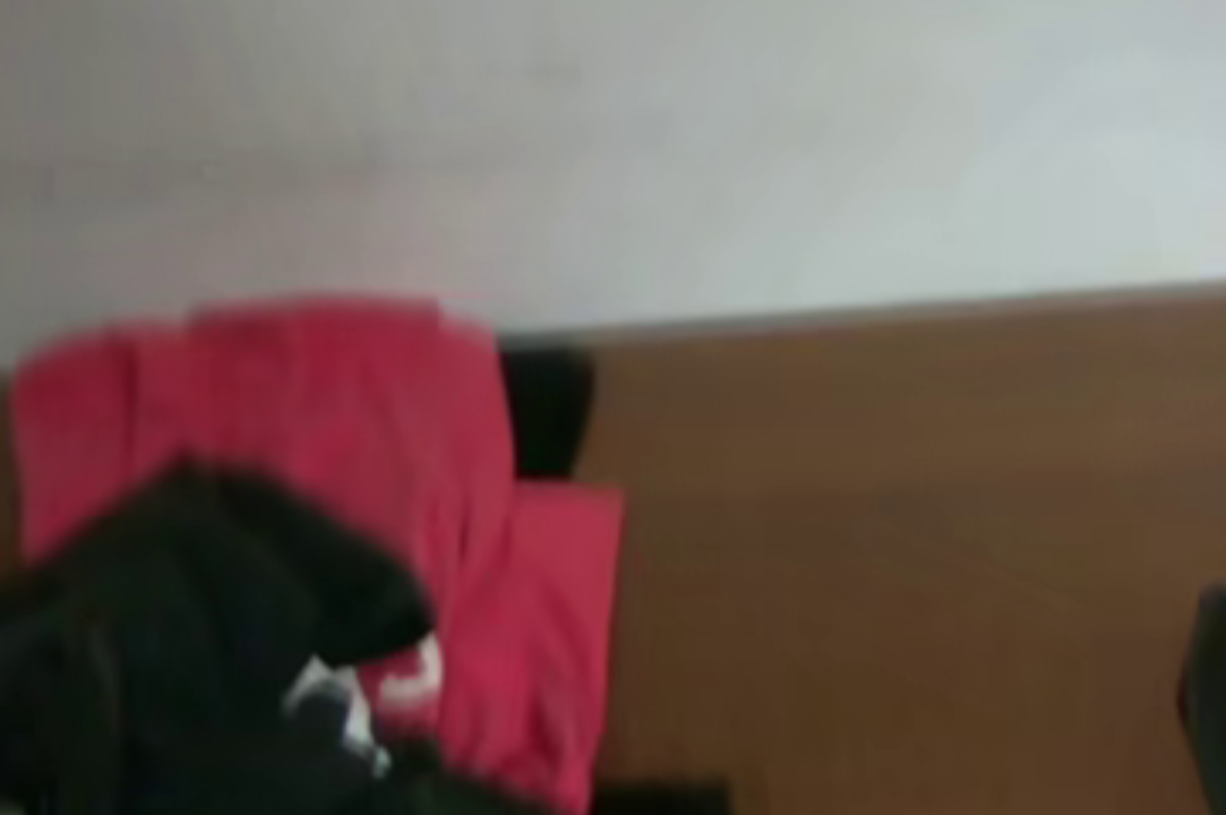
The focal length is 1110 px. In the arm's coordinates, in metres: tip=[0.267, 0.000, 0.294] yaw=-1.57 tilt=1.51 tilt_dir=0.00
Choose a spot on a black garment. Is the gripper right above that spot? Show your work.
Black garment: pixel (69, 728)
Where the gripper would land: below the image
Offset right in the image ≈ -0.046 m
Offset up in the image ≈ -0.009 m, after correcting for the viewing angle (in raw pixels, the point is above the landing spot)
Image right, in the arm's axes = (cos(yaw), sin(yaw)) = (cos(-1.57), sin(-1.57)) = (0.001, -1.000)
Image up, in the arm's axes = (-sin(yaw), cos(yaw)) = (1.000, 0.001)
Move = offset right × image right + offset up × image up = -0.046 × (0.001, -1.000) + (-0.009) × (1.000, 0.001) = (-0.009, 0.046) m
New position = tip + move = (0.267, 0.000) + (-0.009, 0.046) = (0.258, 0.046) m
Distance to move = √((-0.009)² + 0.046²) = 0.047 m
Lined up (within 0.02 m)? 0.047 ≥ 0.02, so no
